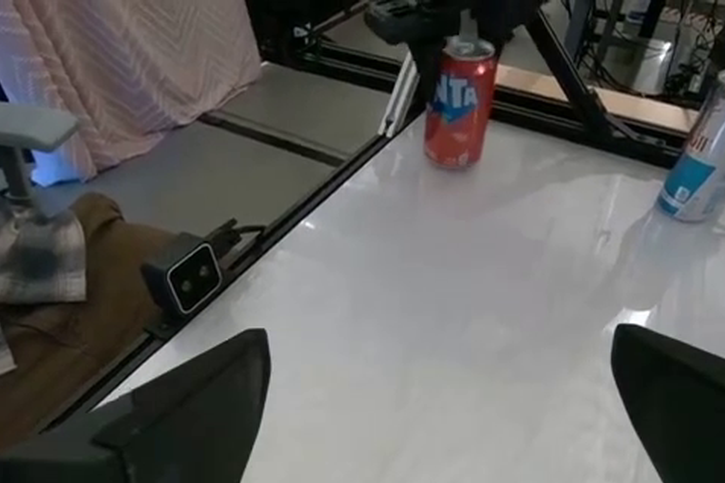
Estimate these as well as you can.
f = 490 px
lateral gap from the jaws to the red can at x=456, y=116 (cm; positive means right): 5.1
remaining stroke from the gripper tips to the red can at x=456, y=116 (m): 0.442
